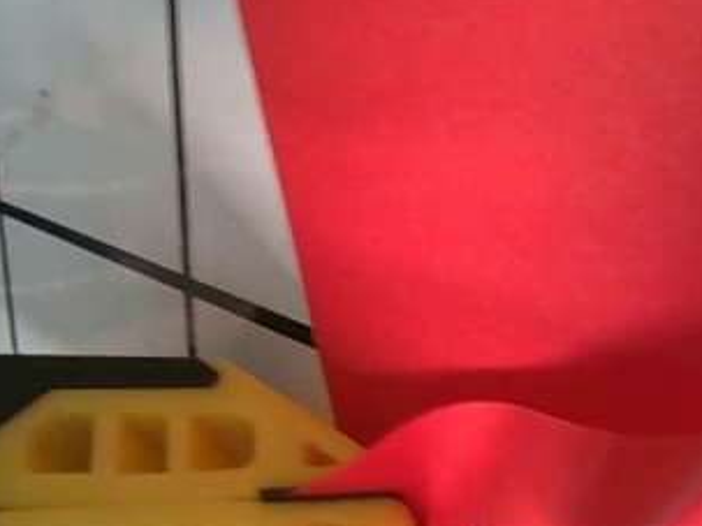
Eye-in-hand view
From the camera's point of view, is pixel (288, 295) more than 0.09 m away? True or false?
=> true
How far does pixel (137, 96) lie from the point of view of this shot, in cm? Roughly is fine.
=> That's 20 cm.
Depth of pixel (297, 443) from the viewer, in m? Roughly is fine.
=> It's about 0.15 m away.
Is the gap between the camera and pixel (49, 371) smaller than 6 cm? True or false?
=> false
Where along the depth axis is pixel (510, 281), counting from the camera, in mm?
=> Close to 126 mm.
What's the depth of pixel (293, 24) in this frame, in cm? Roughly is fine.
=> 15 cm from the camera.
